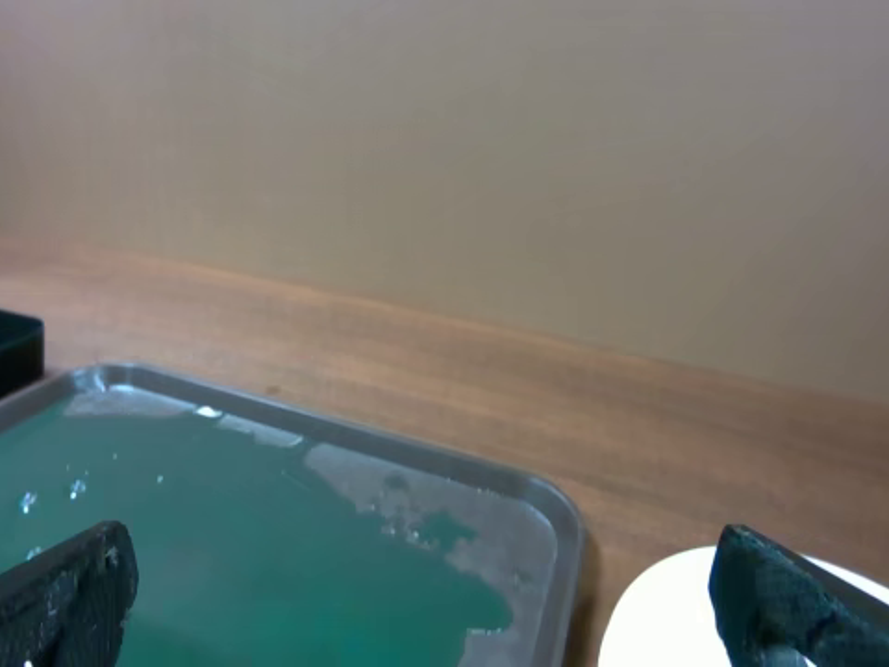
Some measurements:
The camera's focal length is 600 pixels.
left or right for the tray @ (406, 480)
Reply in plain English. In this image, the tray @ (406, 480) sits on the gripper's left.
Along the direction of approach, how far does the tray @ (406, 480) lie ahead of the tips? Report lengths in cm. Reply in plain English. Looking down the gripper's axis, the fingertips are behind the tray @ (406, 480) by 24.8 cm.
